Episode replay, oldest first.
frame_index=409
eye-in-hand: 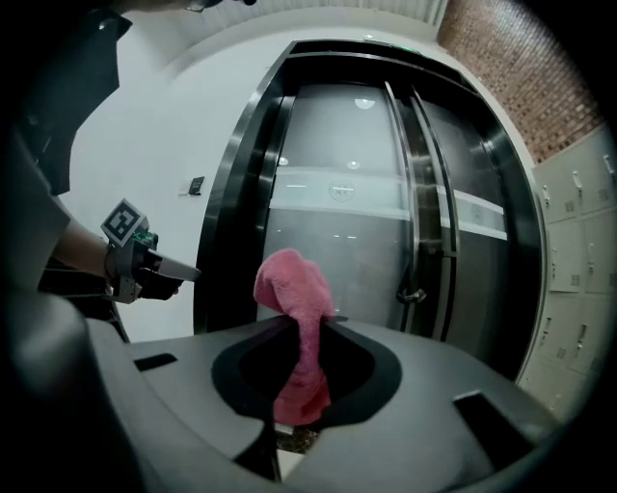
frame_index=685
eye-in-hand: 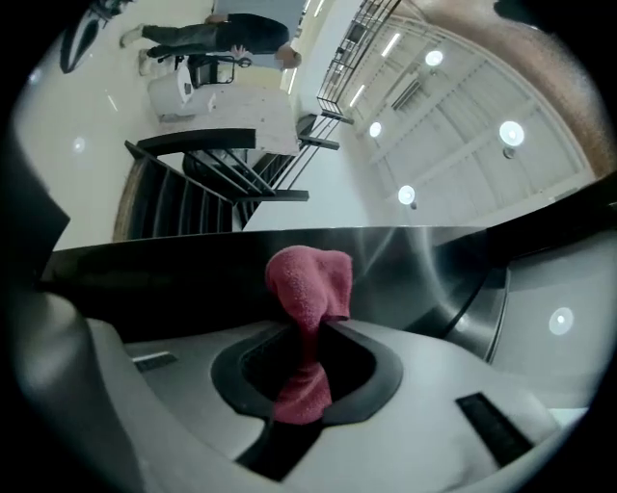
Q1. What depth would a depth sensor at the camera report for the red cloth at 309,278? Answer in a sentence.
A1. Seen from the camera, the red cloth at 309,278 lies at a depth of 10.4 centimeters.

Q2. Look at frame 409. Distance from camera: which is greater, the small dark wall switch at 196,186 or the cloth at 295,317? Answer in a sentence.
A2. When the small dark wall switch at 196,186 and the cloth at 295,317 are compared by camera distance, the farther is the small dark wall switch.

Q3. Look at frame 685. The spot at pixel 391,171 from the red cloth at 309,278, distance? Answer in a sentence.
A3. The distance of the spot at pixel 391,171 from the red cloth at 309,278 is about 530.9 centimeters.

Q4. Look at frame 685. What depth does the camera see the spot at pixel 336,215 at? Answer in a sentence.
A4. The camera is separated from the spot at pixel 336,215 by 370.8 centimeters.

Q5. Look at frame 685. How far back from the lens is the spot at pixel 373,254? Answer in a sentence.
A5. The spot at pixel 373,254 appears at a camera distance of 17.9 centimeters.

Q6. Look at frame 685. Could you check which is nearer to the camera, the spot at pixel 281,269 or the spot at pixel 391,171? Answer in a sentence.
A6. Of the spot at pixel 281,269 and the spot at pixel 391,171, the lower depth value goes to the spot at pixel 281,269.

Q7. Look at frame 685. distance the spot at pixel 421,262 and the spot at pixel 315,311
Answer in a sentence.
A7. The spot at pixel 421,262 and the spot at pixel 315,311 sit about 22.1 centimeters from each other.

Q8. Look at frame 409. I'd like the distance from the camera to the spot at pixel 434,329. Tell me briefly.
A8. The depth of the spot at pixel 434,329 is 50.0 centimeters.

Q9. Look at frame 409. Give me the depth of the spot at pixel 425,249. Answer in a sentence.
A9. Looking through the camera, the spot at pixel 425,249 is about 54.6 centimeters away.

